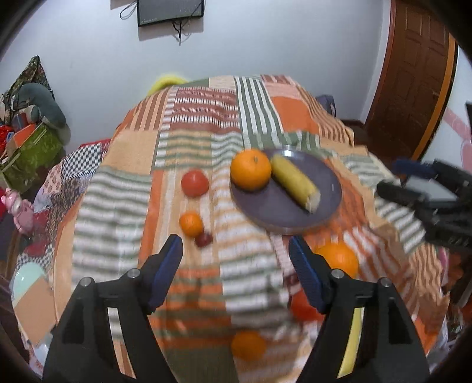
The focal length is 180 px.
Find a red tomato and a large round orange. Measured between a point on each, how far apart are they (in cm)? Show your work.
Red tomato: at (194, 182), depth ≈ 28.9 cm
Large round orange: at (251, 169), depth ≈ 27.3 cm
Offset in the image plane ≈ 9.3 cm
Depth offset = 28.9 - 27.3 = 1.6 cm
Distance = √(offset in the image plane² + depth offset²) = √(9.3² + 1.6²) = 9.4 cm
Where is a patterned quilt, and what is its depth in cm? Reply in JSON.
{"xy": [109, 206], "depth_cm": 23.7}
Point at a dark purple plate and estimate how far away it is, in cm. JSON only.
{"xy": [269, 208], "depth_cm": 27.8}
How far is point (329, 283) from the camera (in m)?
0.066
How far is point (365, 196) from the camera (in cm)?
26.9
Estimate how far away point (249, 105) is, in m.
0.475
